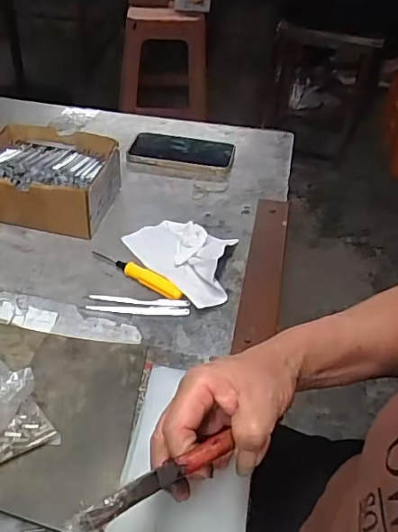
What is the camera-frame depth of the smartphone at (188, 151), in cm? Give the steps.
Edge pixels: (129, 146), (233, 160)
Physical size parallel to the image plane ≈ 15.1 cm
Size in pixels = sqrt((233 - 129)^2 + (160 - 146)^2) = 105 px
Focal length ≈ 510 px
Depth = focal length * physical size / size in pixels = 510 * 15.1 / 105 = 73.3 cm
